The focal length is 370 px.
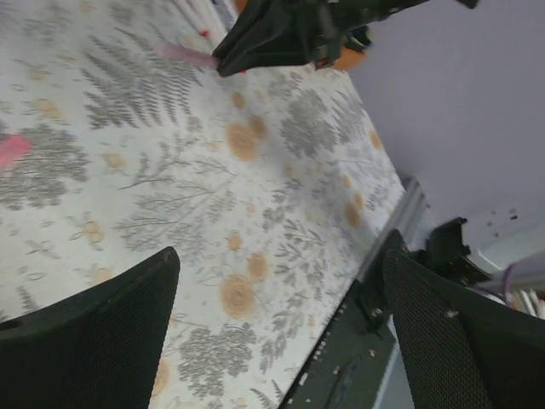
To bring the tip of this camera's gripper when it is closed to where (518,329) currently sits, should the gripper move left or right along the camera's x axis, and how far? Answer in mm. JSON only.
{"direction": "right", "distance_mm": 43}

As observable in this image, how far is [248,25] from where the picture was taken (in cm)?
27.8

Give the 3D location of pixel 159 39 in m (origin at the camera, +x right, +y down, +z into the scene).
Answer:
(-0.114, -0.167, 0.375)

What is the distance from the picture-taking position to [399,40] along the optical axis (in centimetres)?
69.1

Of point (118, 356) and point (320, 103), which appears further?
point (320, 103)

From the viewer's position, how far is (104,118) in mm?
306

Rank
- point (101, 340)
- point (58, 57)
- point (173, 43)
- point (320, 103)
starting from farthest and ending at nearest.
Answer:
1. point (320, 103)
2. point (173, 43)
3. point (58, 57)
4. point (101, 340)

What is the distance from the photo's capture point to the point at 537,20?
0.577 meters

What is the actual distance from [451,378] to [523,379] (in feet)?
0.094

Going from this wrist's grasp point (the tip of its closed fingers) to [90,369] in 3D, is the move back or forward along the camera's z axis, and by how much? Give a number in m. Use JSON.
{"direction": "back", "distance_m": 0.067}

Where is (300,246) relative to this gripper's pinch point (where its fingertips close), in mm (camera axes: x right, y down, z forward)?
(30, 30, 291)

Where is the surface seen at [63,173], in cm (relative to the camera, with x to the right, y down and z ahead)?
(-15.1, -2.3, 27.0)

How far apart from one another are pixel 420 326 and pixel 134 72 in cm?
33.0

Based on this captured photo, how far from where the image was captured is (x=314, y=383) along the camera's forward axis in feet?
1.277

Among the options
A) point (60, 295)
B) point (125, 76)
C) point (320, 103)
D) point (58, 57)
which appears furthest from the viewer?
point (320, 103)

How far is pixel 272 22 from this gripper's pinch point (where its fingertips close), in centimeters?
18.2

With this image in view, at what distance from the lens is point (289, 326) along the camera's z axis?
0.388 m

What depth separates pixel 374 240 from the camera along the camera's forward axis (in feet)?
1.894

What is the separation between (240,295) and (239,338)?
4.0 centimetres

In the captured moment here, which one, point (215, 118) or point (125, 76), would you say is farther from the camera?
point (215, 118)

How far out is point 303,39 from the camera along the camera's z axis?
0.878 ft

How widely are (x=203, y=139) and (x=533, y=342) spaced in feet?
1.153

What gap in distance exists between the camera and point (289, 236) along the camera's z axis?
0.432 meters

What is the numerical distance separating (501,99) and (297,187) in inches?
18.09

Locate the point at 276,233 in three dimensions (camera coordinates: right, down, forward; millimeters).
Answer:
(5, 33, 417)

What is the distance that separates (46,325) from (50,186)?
220 mm

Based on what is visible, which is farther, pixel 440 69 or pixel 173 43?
pixel 440 69
